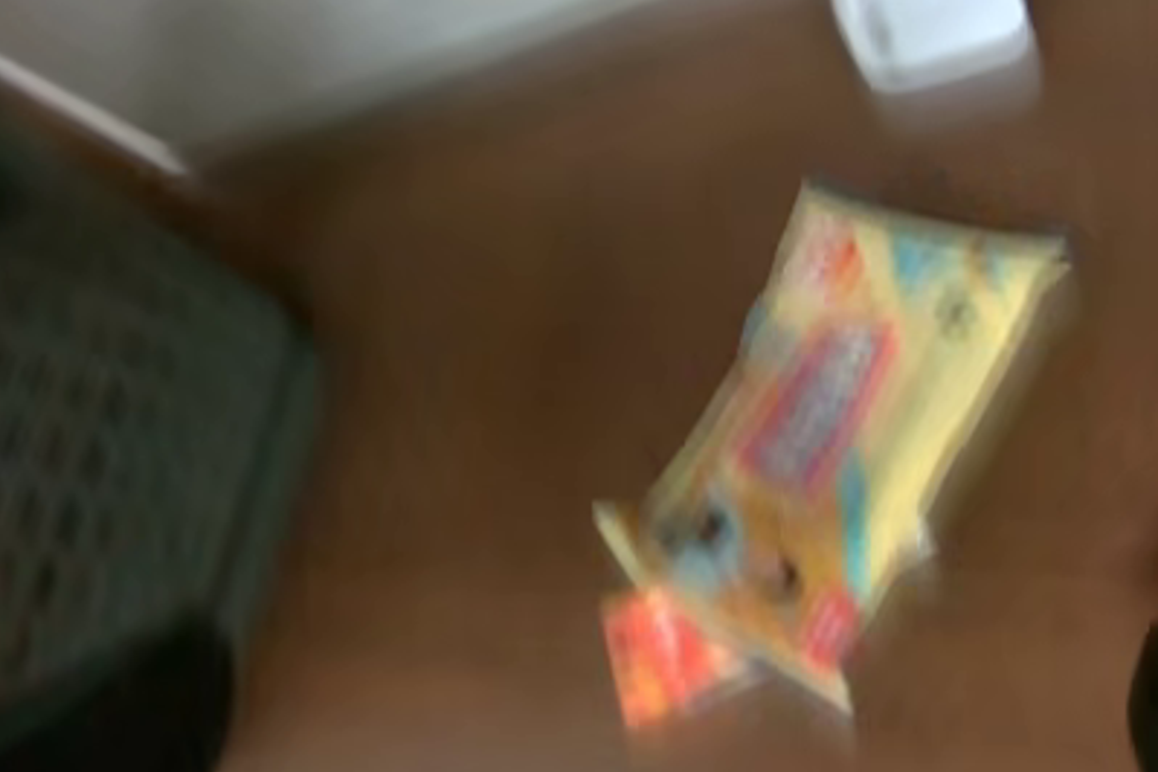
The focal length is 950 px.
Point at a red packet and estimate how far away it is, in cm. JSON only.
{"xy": [674, 666], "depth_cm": 43.4}
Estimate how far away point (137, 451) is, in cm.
58.0
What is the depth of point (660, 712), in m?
0.445
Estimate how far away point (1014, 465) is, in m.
0.405
